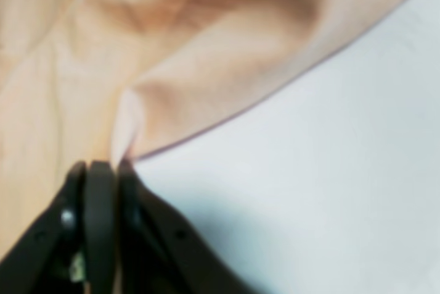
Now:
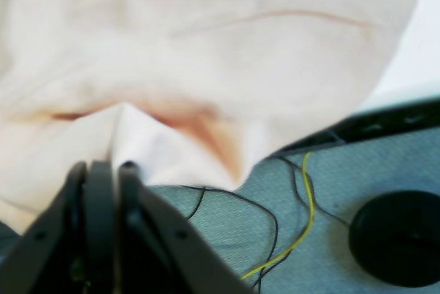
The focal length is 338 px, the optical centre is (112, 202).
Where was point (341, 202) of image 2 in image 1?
out of view
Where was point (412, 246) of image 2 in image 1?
out of view
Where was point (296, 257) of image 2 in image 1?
out of view
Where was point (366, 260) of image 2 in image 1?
out of view
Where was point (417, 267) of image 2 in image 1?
out of view
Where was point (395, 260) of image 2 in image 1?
out of view
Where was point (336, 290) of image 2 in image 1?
out of view
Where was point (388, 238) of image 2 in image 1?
out of view
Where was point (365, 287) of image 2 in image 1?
out of view
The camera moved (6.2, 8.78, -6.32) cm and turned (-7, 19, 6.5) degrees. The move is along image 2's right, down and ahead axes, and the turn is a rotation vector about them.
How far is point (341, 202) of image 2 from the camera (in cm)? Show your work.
Same point in image 1: out of view, so can't triangulate
Estimated depth ≈ 80.4 cm
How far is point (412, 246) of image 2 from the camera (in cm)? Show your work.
Same point in image 1: out of view, so can't triangulate
Estimated depth ≈ 75.2 cm
